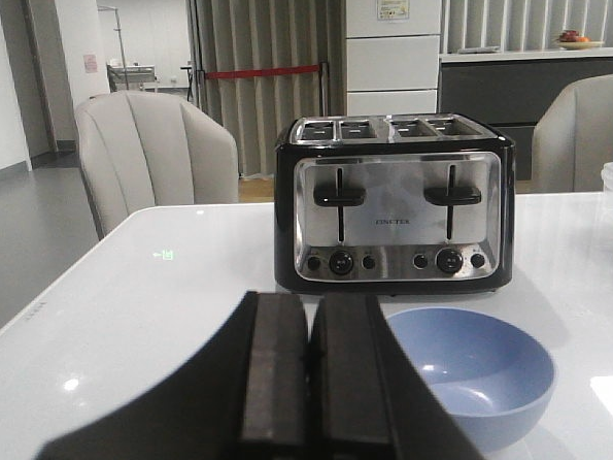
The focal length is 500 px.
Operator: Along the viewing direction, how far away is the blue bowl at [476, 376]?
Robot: ~0.413 metres
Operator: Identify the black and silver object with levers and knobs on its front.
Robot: It is a four-slot toaster.
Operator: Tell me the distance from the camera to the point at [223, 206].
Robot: ~0.933 metres
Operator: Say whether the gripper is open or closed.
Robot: Closed, or nearly so
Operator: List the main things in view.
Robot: Toaster, blue bowl, white table, chairs, curtain, cabinets
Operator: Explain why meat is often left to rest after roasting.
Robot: Resting helps the meat keep more of its juices when it is cut.
